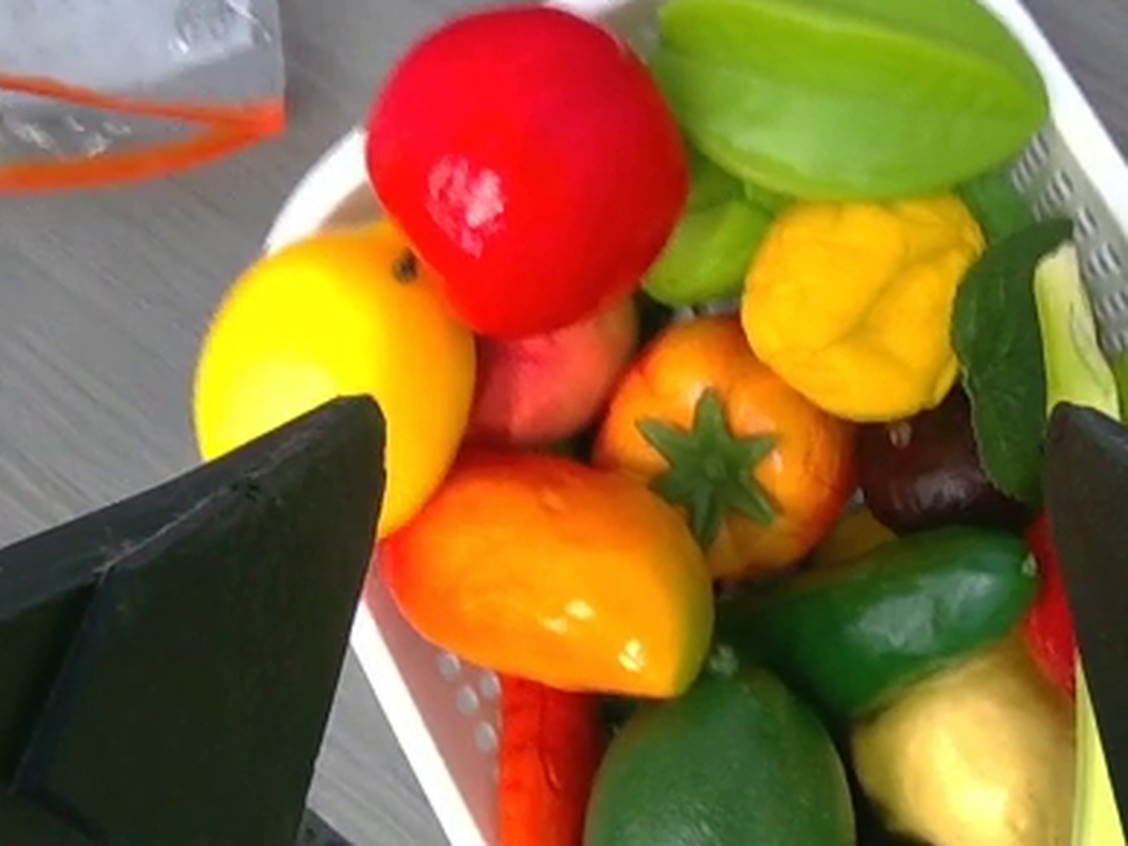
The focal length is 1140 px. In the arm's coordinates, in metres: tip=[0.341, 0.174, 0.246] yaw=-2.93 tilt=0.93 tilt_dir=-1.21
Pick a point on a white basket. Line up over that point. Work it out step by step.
White basket: pixel (437, 699)
Where the gripper would land: (823, 388)
Error right in the picture ~ -0.112 m
Error up in the picture ~ -0.092 m
Picture right, in the arm's axes = (cos(yaw), sin(yaw)) = (cos(-2.93), sin(-2.93)) = (-0.978, -0.210)
Picture up, in the arm's axes = (-sin(yaw), cos(yaw)) = (0.210, -0.978)
Move = error right * picture right + error up * picture up = -0.112 * (-0.978, -0.210) + (-0.092) * (0.210, -0.978) = (0.090, 0.113) m
Goal = tip + move = (0.341, 0.174) + (0.090, 0.113) = (0.431, 0.287) m
Length of the move = sqrt(0.090**2 + 0.113**2) = 0.144 m
Lined up before moving (within 0.02 m)? 0.144 >= 0.02, so no
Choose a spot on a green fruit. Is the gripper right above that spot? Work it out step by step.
Green fruit: pixel (719, 809)
Where the gripper would land: (823, 388)
Error right in the picture ~ -0.021 m
Error up in the picture ~ -0.097 m
Picture right, in the arm's axes = (cos(yaw), sin(yaw)) = (cos(-2.93), sin(-2.93)) = (-0.978, -0.210)
Picture up, in the arm's axes = (-sin(yaw), cos(yaw)) = (0.210, -0.978)
Move = error right * picture right + error up * picture up = -0.021 * (-0.978, -0.210) + (-0.097) * (0.210, -0.978) = (0.000, 0.099) m
Goal = tip + move = (0.341, 0.174) + (0.000, 0.099) = (0.341, 0.273) m
Length of the move = sqrt(0.000**2 + 0.099**2) = 0.099 m
Lined up (within 0.02 m)? 0.099 >= 0.02, so no
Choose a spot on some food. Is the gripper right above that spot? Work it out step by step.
Food: pixel (702, 423)
Where the gripper would land: (823, 388)
Error right in the picture ~ -0.036 m
Error up in the picture ~ -0.012 m
Picture right, in the arm's axes = (cos(yaw), sin(yaw)) = (cos(-2.93), sin(-2.93)) = (-0.978, -0.210)
Picture up, in the arm's axes = (-sin(yaw), cos(yaw)) = (0.210, -0.978)
Move = error right * picture right + error up * picture up = -0.036 * (-0.978, -0.210) + (-0.012) * (0.210, -0.978) = (0.033, 0.019) m
Goal = tip + move = (0.341, 0.174) + (0.033, 0.019) = (0.374, 0.193) m
Length of the move = sqrt(0.033**2 + 0.019**2) = 0.038 m
Lined up (within 0.02 m)? 0.038 >= 0.02, so no
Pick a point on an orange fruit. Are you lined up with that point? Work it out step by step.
Orange fruit: pixel (545, 568)
Where the gripper would land: (823, 388)
Error right in the picture ~ -0.066 m
Error up in the picture ~ -0.044 m
Picture right, in the arm's axes = (cos(yaw), sin(yaw)) = (cos(-2.93), sin(-2.93)) = (-0.978, -0.210)
Picture up, in the arm's axes = (-sin(yaw), cos(yaw)) = (0.210, -0.978)
Move = error right * picture right + error up * picture up = -0.066 * (-0.978, -0.210) + (-0.044) * (0.210, -0.978) = (0.055, 0.057) m
Goal = tip + move = (0.341, 0.174) + (0.055, 0.057) = (0.396, 0.231) m
Length of the move = sqrt(0.055**2 + 0.057**2) = 0.079 m
Lined up (within 0.02 m)? 0.079 >= 0.02, so no
